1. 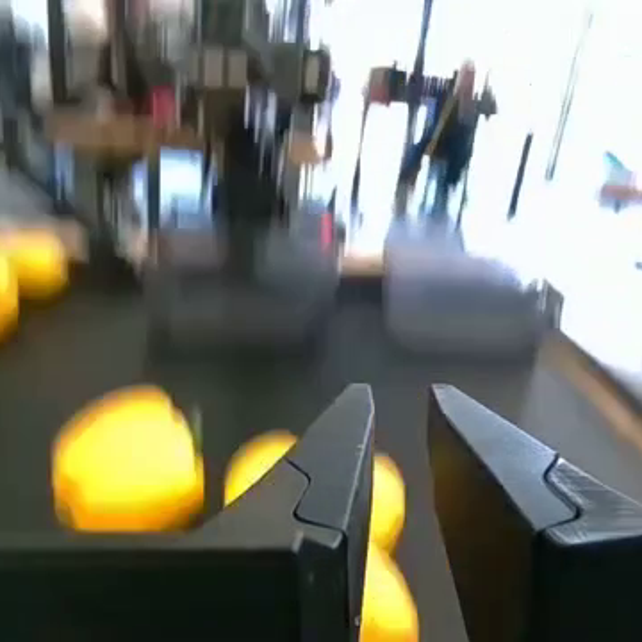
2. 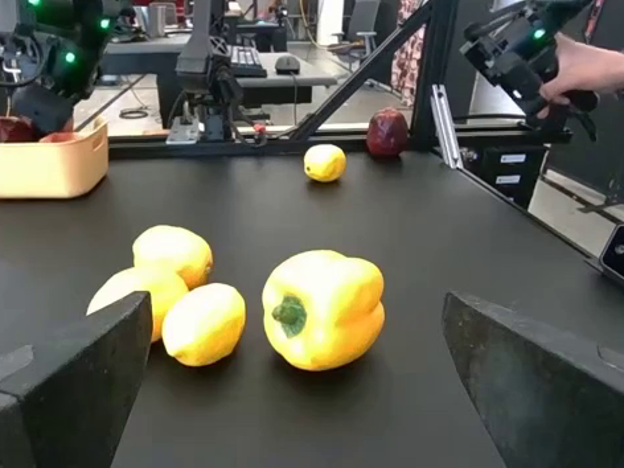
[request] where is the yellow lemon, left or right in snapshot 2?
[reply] Left.
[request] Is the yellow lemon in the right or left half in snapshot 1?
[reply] Left.
